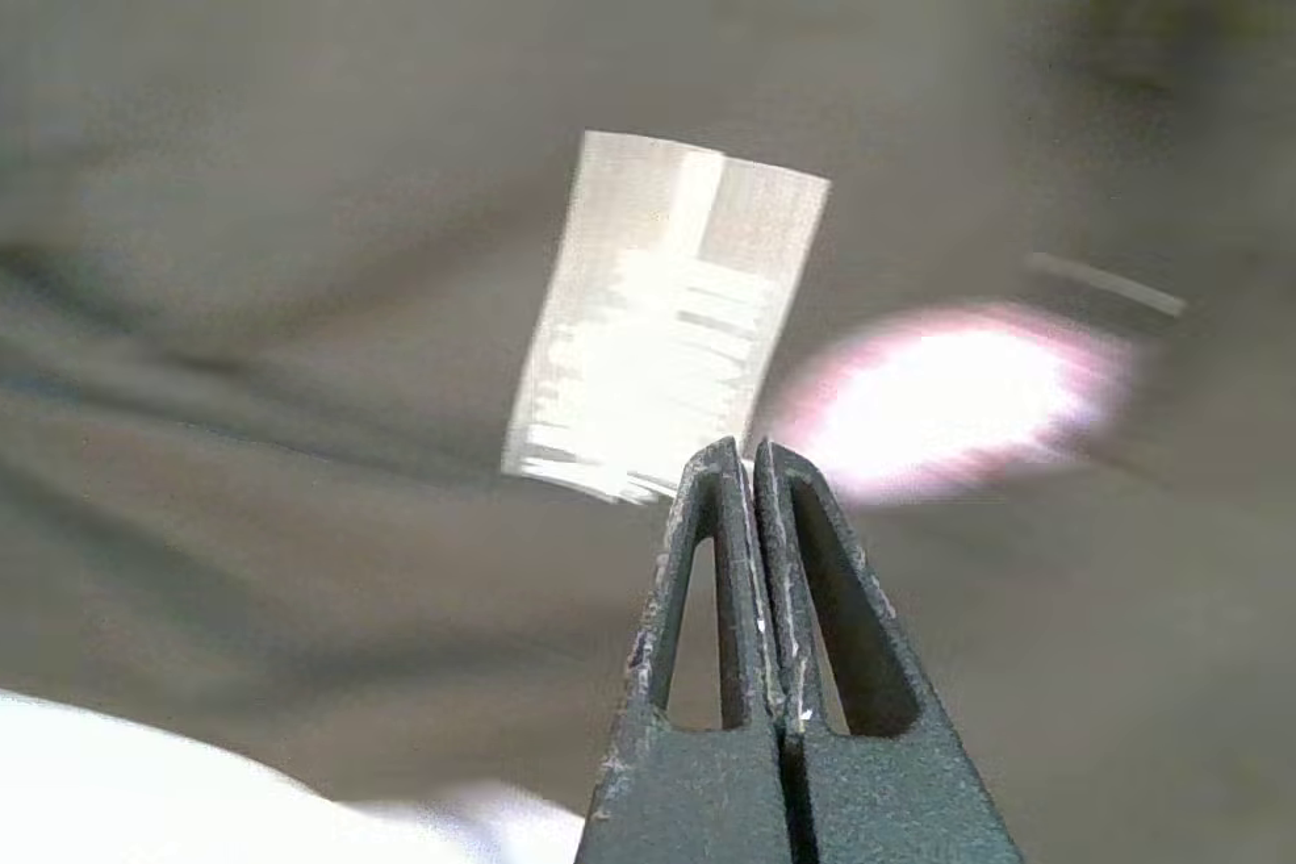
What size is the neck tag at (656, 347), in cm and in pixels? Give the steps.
Physical span ≈ 8.6 cm
Opposite edges: (616, 501), (710, 149)
Span in pixels = sqrt((710 - 616)^2 + (501 - 149)^2) = 364 px
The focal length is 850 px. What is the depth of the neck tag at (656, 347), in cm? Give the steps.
Distance = focal length * physical span / span in pixels = 850 * 8.6 / 364 = 20.1 cm
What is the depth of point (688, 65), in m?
0.190
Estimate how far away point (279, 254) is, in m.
0.209
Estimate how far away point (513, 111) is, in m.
0.201
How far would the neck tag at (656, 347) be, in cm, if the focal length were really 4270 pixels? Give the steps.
Distance = focal length * physical span / span in pixels = 4270 * 8.6 / 364 = 100.9 cm
